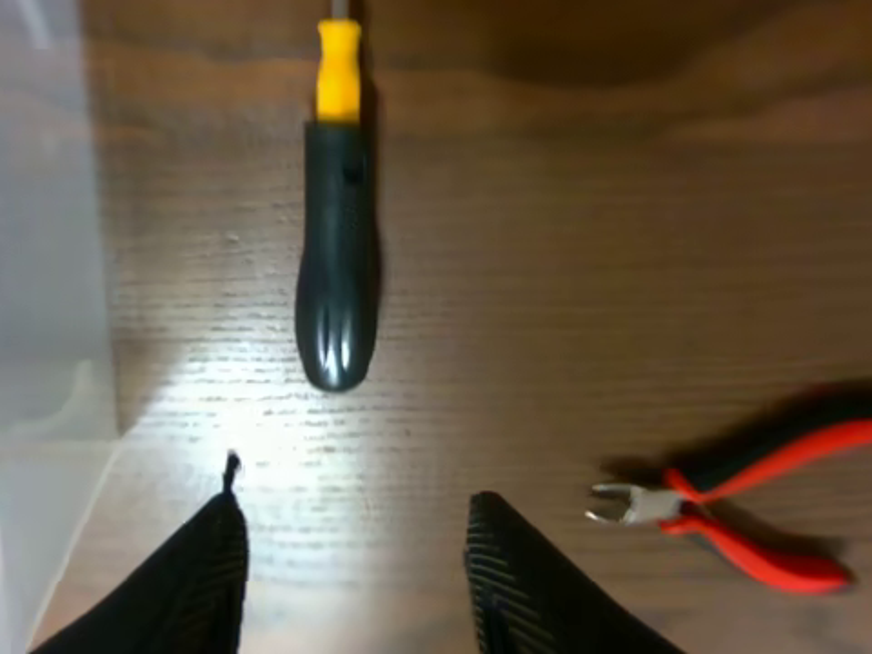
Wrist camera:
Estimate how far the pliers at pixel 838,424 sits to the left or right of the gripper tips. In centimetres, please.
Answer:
15.8 centimetres right
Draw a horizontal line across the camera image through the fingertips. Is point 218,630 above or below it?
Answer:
below
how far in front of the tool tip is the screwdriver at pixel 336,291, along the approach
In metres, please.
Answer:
0.080 metres
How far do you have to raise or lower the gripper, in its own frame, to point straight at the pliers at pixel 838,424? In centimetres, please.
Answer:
3.8 centimetres down
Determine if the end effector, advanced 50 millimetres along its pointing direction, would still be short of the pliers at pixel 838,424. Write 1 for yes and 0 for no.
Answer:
1
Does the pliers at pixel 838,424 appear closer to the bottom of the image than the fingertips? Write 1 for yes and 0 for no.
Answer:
0
